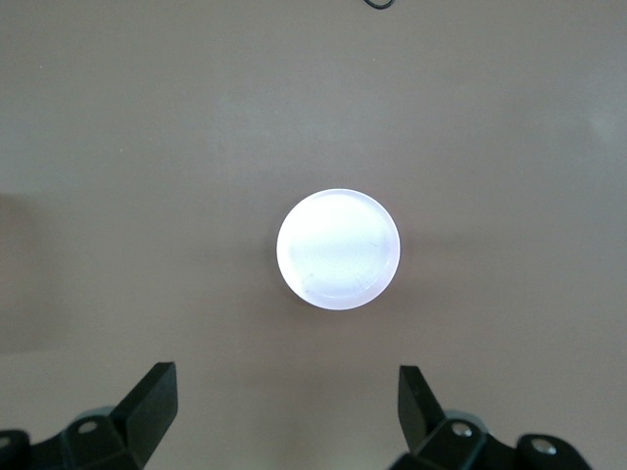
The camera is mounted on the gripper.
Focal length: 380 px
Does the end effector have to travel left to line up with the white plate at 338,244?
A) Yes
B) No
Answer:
B
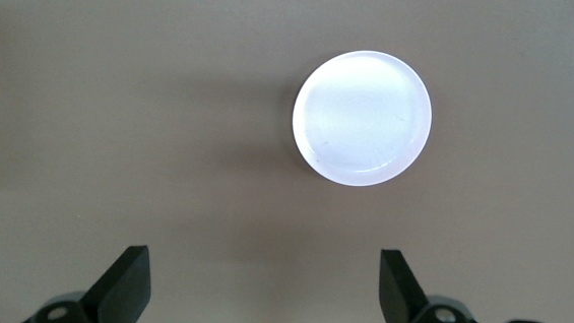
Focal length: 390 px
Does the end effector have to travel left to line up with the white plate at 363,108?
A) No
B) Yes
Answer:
A
